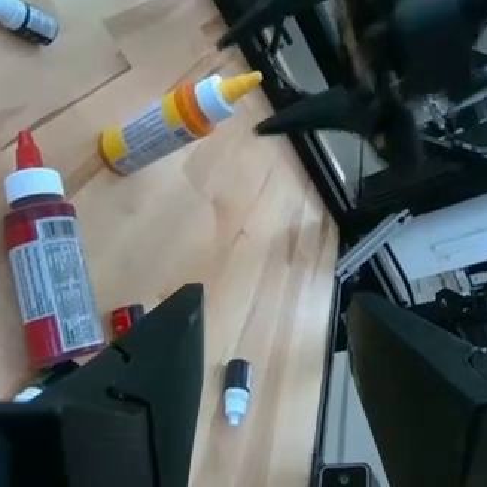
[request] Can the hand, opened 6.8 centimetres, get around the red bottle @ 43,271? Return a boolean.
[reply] true
